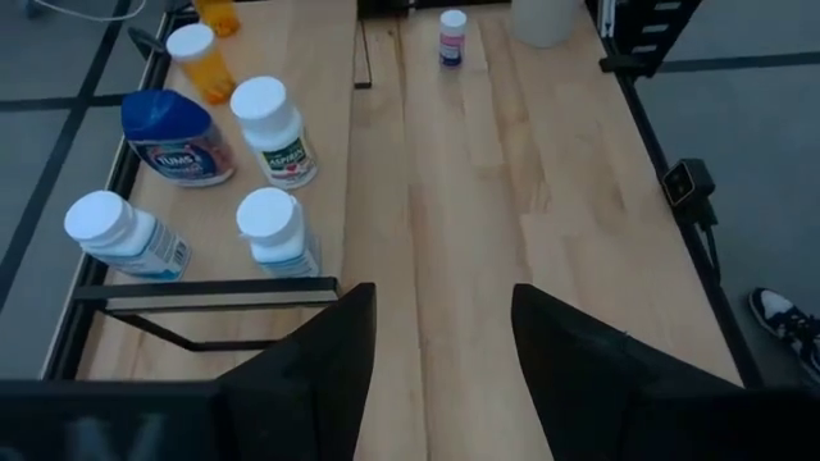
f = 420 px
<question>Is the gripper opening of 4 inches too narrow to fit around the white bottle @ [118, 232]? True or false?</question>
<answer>false</answer>
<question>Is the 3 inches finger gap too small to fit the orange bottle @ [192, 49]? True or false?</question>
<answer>false</answer>
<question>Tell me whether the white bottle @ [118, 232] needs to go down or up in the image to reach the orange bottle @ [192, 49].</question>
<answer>up</answer>
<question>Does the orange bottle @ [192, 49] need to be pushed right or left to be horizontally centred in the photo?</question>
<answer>right</answer>
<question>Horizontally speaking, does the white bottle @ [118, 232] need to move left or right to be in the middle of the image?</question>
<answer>right</answer>
